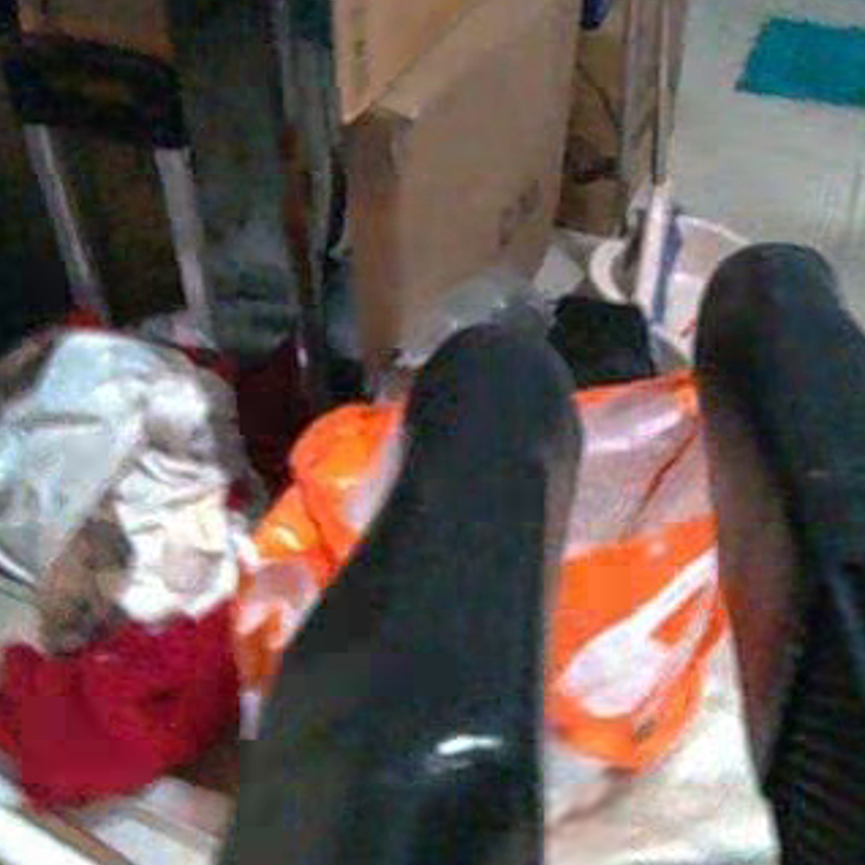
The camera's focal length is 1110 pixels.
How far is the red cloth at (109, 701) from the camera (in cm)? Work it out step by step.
Physical span ≈ 11.4 cm
Opposite edges: (98, 643), (127, 792)
Apparent span = √((127 − 98)² + (792 − 643)²) = 152 px
Depth = focal length × physical span ÷ apparent span = 1110 × 11.4 ÷ 152 = 83.2 cm
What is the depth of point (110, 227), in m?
0.937
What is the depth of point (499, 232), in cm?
111.1
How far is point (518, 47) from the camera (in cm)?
104.7
